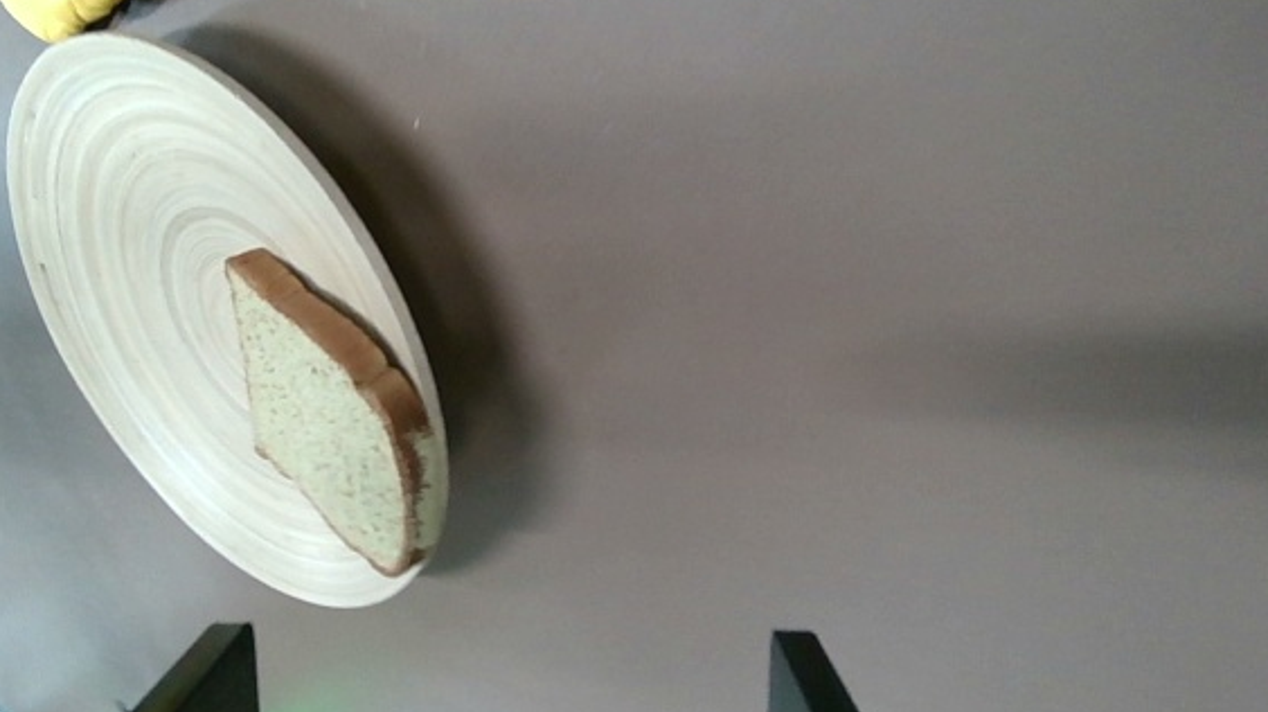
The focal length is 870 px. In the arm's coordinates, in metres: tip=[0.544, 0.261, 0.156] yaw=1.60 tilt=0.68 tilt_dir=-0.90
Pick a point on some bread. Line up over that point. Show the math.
Bread: at (338, 415)
Going straight down, the gripper lands at: (800, 322)
Gap right in the picture ≈ -0.168 m
Gap up in the picture ≈ -0.068 m
Picture right, in the arm's axes = (cos(yaw), sin(yaw)) = (cos(1.60), sin(1.60)) = (-0.029, 1.000)
Picture up, in the arm's axes = (-sin(yaw), cos(yaw)) = (-1.000, -0.029)
Move = gap right × picture right + gap up × picture up = -0.168 × (-0.029, 1.000) + (-0.068) × (-1.000, -0.029) = (0.073, -0.166) m
New position = tip + move = (0.544, 0.261) + (0.073, -0.166) = (0.617, 0.095) m
Length of the move = √(0.073² + (-0.166)²) = 0.181 m
Already lined up (within 0.02 m)? 0.181 ≥ 0.02, so no
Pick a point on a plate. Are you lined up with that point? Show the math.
Plate: at (149, 170)
Going straight down, the gripper lands at: (800, 322)
Gap right in the picture ≈ -0.301 m
Gap up in the picture ≈ 0.006 m
Picture right, in the arm's axes = (cos(yaw), sin(yaw)) = (cos(1.60), sin(1.60)) = (-0.029, 1.000)
Picture up, in the arm's axes = (-sin(yaw), cos(yaw)) = (-1.000, -0.029)
Move = gap right × picture right + gap up × picture up = -0.301 × (-0.029, 1.000) + 0.006 × (-1.000, -0.029) = (0.003, -0.301) m
New position = tip + move = (0.544, 0.261) + (0.003, -0.301) = (0.547, -0.040) m
Length of the move = √(0.003² + (-0.301)²) = 0.301 m
Lined up (within 0.02 m)? 0.301 ≥ 0.02, so no
